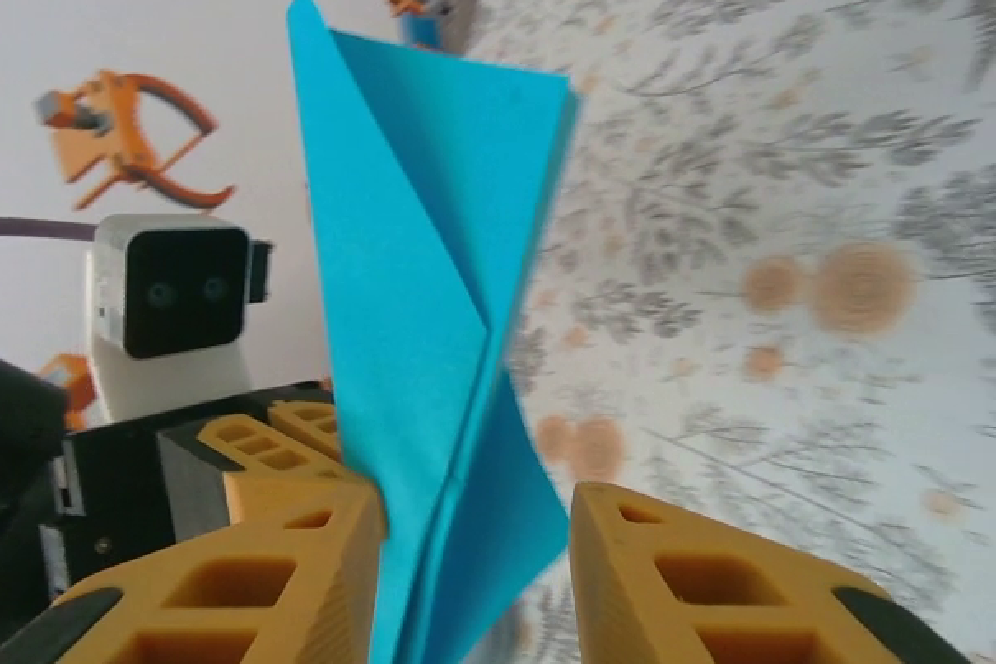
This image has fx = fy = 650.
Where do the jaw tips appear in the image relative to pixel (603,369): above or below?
below
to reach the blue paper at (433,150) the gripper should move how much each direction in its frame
left: 9 mm, up: 31 mm, forward: 84 mm
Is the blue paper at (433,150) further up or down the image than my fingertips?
up
